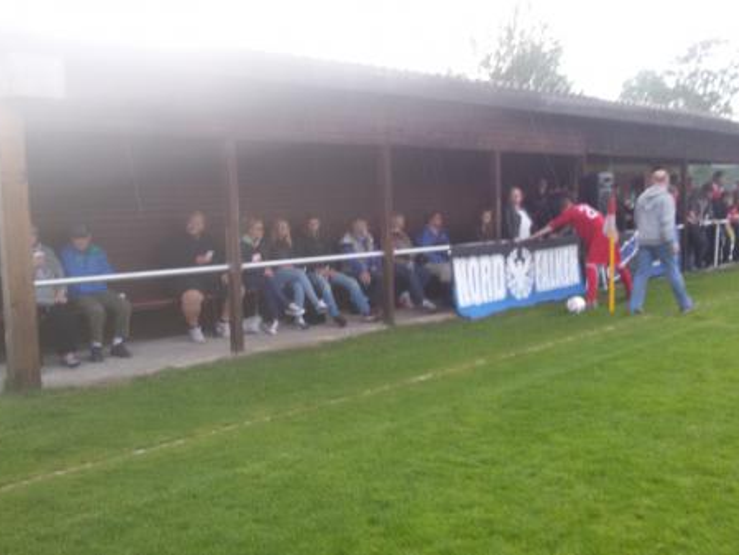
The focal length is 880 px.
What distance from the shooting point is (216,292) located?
993cm

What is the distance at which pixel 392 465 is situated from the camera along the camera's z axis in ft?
16.7

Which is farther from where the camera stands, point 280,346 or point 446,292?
point 446,292

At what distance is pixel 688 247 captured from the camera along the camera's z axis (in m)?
16.3

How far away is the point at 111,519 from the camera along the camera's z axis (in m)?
4.35

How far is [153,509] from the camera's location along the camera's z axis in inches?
176

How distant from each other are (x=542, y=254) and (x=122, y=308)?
6.14 meters

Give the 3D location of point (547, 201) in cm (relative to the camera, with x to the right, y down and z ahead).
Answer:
(289, -123, 1420)

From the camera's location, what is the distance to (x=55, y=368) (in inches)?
324

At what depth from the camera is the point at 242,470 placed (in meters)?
5.07

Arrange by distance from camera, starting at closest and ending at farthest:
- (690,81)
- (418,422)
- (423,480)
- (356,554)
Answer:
1. (356,554)
2. (423,480)
3. (418,422)
4. (690,81)

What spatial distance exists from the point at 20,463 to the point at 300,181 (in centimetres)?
718

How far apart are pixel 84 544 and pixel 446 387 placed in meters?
3.64

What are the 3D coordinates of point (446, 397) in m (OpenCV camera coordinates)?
(0.60, 0.93, 6.76)

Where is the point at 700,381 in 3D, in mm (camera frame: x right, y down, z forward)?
(2660, 834, 7002)

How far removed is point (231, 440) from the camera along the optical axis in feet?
18.7

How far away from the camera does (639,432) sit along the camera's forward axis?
18.3ft

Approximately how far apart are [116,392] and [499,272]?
588 centimetres

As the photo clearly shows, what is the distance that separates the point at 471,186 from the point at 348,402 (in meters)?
8.95

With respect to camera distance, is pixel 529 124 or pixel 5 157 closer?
pixel 5 157

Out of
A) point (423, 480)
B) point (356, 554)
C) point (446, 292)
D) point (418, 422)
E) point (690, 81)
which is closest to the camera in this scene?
point (356, 554)

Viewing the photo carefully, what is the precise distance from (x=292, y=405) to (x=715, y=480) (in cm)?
314

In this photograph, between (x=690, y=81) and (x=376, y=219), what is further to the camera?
(x=690, y=81)
